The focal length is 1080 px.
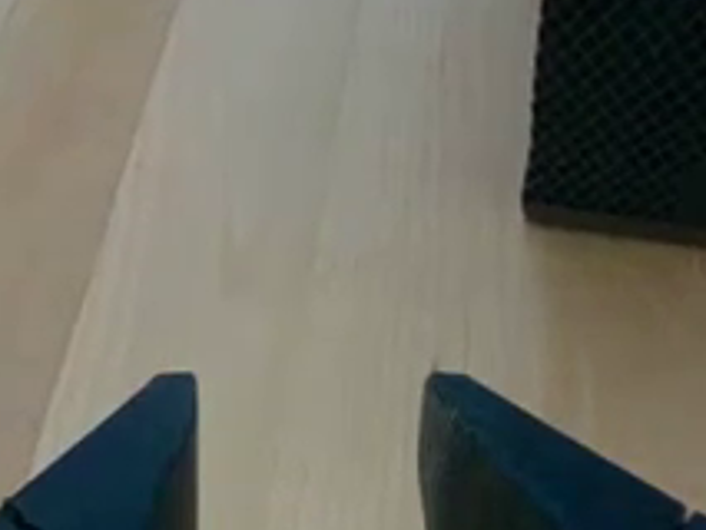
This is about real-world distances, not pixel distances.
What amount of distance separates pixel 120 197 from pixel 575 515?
0.571 ft

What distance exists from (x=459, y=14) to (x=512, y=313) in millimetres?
85

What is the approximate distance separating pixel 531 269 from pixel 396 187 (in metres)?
0.03

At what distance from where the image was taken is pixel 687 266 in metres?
0.21

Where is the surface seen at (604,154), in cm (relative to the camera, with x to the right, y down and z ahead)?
(4.5, -2.0, 20.2)

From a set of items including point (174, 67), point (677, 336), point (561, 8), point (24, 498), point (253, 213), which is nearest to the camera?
point (24, 498)

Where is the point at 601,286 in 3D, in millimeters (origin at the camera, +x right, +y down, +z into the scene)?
(46, 4, 210)

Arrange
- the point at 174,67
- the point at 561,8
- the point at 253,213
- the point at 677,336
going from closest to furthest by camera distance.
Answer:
the point at 561,8
the point at 677,336
the point at 253,213
the point at 174,67

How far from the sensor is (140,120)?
0.812 ft

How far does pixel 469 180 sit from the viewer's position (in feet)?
0.75

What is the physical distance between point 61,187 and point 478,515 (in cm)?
17.0

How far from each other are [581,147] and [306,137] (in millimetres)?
65

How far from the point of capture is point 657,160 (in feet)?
0.66

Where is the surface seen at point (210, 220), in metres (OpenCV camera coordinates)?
(-0.031, -0.010, 0.228)

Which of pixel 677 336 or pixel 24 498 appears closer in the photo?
pixel 24 498

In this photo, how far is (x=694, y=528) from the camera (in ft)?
0.25

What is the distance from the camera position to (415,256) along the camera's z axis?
21.8 cm

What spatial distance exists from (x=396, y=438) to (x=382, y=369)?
0.01 meters

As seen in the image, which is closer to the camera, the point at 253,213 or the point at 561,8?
the point at 561,8

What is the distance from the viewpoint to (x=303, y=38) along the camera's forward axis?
0.847ft

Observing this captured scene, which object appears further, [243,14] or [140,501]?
[243,14]

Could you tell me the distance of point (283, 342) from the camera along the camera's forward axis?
20.8cm

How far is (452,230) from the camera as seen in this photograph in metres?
0.22
